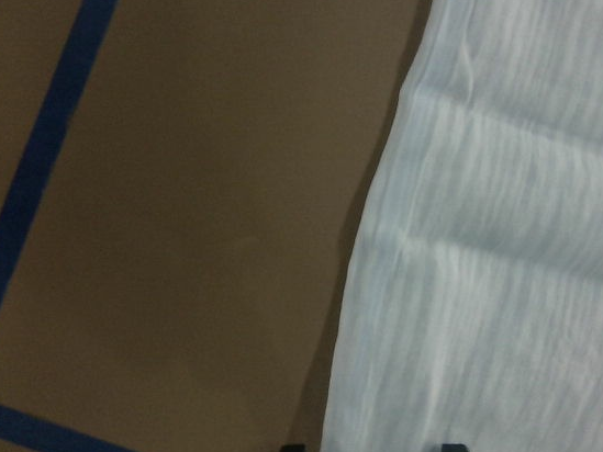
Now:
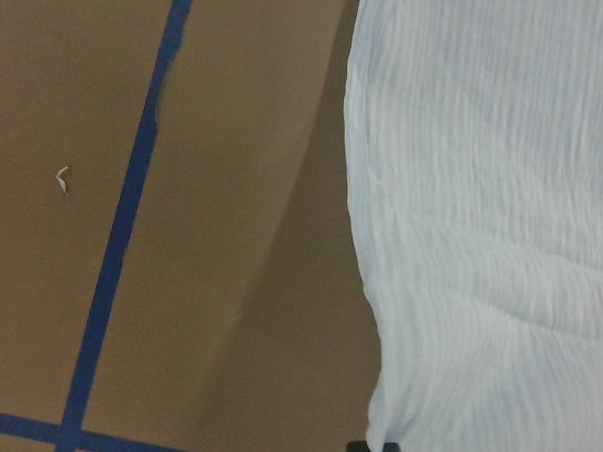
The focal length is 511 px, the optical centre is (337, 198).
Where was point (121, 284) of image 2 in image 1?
[61, 166]
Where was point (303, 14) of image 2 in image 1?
out of view
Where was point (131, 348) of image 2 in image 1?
[66, 272]
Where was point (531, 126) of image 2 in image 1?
out of view
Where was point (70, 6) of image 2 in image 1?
out of view
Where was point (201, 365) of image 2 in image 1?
[176, 314]
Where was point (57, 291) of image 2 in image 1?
out of view
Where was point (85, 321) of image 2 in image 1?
out of view
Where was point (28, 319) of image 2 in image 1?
out of view
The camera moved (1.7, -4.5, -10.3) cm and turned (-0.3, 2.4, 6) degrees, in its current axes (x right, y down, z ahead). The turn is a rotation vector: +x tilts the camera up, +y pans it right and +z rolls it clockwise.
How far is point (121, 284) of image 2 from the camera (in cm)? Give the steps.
Same point in image 1: (61, 166)
Lens distortion: small
With the camera's turn undone = (61, 166) rotated by (0.3, -2.4, -6) degrees = (31, 193)
Parallax in y = 193 - 284 = -91 px
Pixels from centre = 193 - 198 = -5 px
Depth = (focal length * move down - pixels from centre * move ahead) / parallax = (511 * (-4.5) - (-5) * (-10.3)) / (-91) = (-2299.5 - 51.5) / (-91) = -2351 / (-91) = 25.8 cm
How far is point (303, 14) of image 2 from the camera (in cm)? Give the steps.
Same point in image 1: out of view, so can't triangulate
Depth ~ 26.1 cm
